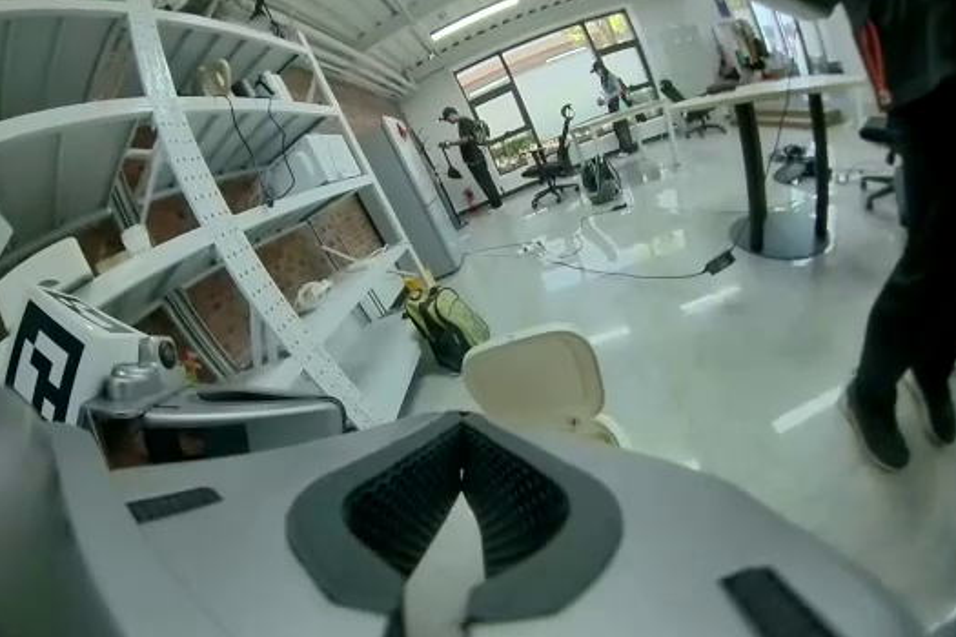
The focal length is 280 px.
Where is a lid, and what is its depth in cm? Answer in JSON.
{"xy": [536, 374], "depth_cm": 37.4}
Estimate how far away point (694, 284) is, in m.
1.026
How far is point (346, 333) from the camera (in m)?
1.688
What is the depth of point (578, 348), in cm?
34.0
